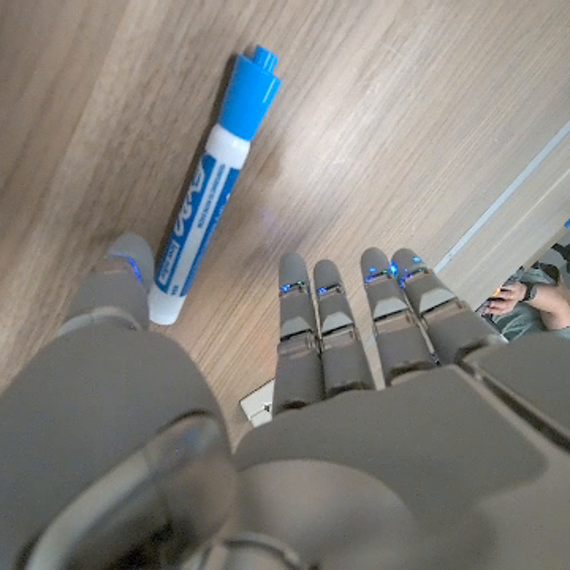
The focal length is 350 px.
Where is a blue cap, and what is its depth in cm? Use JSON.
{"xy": [252, 86], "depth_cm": 11.4}
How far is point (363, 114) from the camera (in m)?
0.158
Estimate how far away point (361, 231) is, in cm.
21.5
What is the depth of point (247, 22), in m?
0.112
